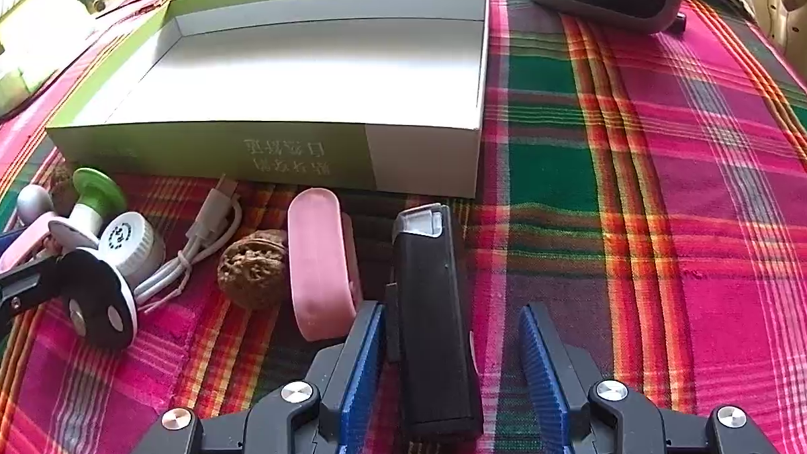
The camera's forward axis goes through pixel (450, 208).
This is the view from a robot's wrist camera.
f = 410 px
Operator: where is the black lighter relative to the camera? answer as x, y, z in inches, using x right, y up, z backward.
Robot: [-0.2, -1.2, -4.1]
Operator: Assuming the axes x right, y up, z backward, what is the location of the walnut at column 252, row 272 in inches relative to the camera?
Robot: [-2.4, -0.8, -4.5]
